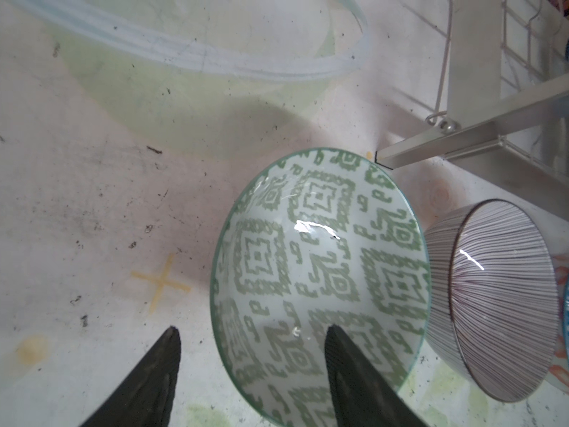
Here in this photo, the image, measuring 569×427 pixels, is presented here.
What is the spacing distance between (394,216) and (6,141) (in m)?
0.207

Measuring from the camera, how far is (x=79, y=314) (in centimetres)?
11.2

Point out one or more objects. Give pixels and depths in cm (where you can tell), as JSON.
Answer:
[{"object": "green-patterned bowl", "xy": [320, 258], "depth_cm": 16.9}, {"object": "clear round lid", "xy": [180, 48]}]

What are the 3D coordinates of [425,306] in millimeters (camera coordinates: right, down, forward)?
(73, 46, 139)

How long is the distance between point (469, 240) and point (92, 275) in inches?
10.17

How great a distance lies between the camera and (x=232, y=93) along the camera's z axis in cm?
15.7

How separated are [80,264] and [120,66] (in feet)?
0.352

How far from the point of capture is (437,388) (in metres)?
0.221

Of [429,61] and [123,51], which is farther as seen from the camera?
[429,61]

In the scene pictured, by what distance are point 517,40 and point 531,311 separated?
21.8 centimetres

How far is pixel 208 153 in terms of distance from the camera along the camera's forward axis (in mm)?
147

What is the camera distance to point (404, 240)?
0.146m

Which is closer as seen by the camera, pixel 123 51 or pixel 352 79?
pixel 123 51

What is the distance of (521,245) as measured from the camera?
197 mm

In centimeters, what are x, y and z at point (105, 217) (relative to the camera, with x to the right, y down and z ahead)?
(-9.8, 0.2, 11.9)

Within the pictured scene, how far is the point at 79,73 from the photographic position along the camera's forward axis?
0.117 metres

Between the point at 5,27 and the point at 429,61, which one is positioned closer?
the point at 5,27

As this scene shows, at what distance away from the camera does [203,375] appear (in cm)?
13.8
